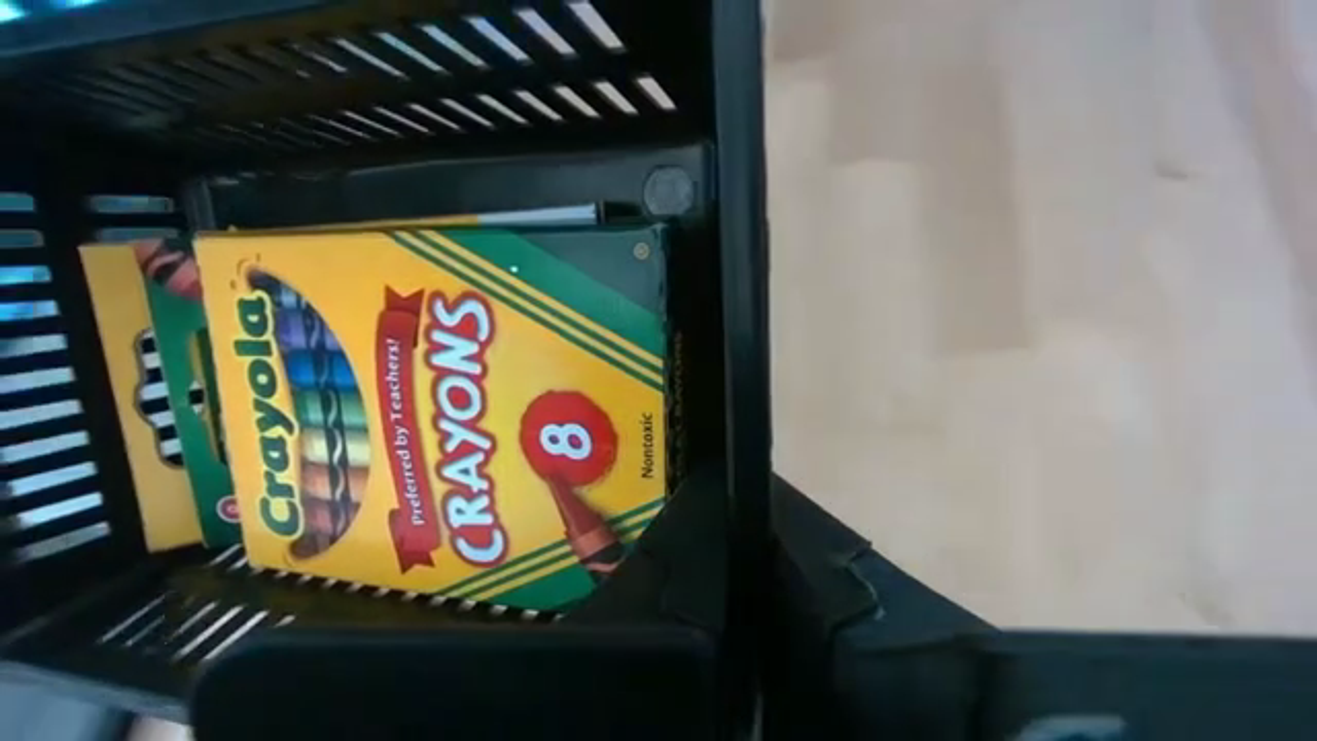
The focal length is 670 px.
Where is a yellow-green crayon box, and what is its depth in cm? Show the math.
Position in the image: (441, 357)
Opposite edges: (430, 229), (434, 591)
Size in the image = √((434 - 430)² + (591 - 229)²) = 362 px
Real size ≈ 9.0 cm
Depth = focal length × real size / size in the image = 670 × 9.0 / 362 = 16.7 cm
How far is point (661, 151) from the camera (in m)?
0.171
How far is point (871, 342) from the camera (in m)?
0.332
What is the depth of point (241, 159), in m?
0.197
